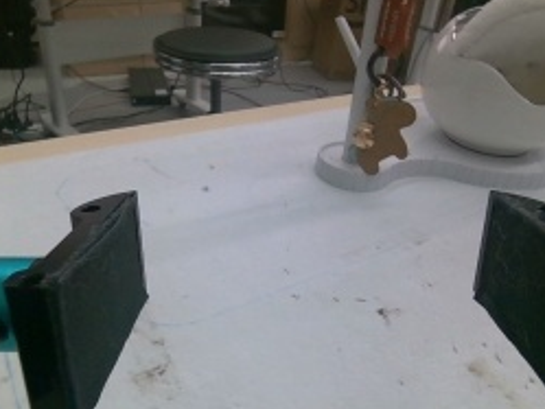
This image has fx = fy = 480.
Q: Could you check if the white stand at pixel column 445, row 169 is closer to the camera than 1 metre?
A: yep
Q: Could you check if the spot at pixel column 16, row 206 is closer to the camera than 0.15 metres?
A: nope
Q: Could you check if the spot at pixel column 73, row 97 is closer to the camera than 1 metre?
A: nope
Q: Could you check if the orange tag at pixel column 399, row 20 is closer to the camera than 0.73 metres?
A: yep
Q: Could you check if the white bowl at pixel column 506, row 103 is closer to the camera than 0.3 metres?
A: nope
